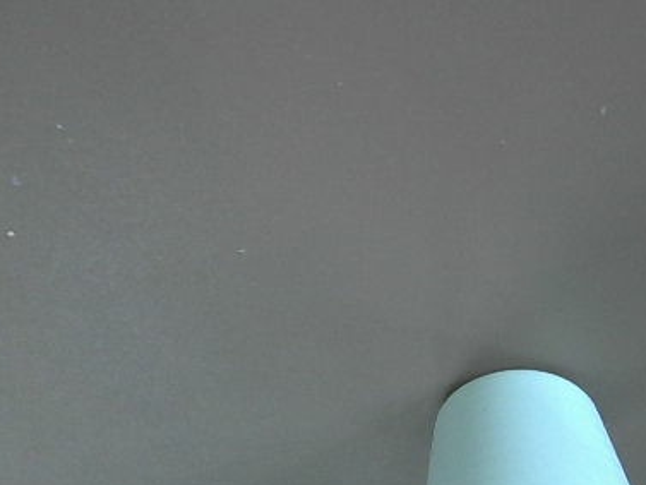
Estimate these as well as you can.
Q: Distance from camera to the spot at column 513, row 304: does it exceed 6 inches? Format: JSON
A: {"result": true}
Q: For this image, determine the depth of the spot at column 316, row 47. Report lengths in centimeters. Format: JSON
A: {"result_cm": 20.5}
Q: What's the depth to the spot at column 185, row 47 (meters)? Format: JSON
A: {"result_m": 0.208}
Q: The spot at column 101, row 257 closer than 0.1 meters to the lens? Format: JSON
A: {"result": false}
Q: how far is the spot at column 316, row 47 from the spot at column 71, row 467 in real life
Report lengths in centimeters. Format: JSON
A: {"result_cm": 20.0}
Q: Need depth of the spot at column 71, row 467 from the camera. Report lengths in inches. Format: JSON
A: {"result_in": 12.4}
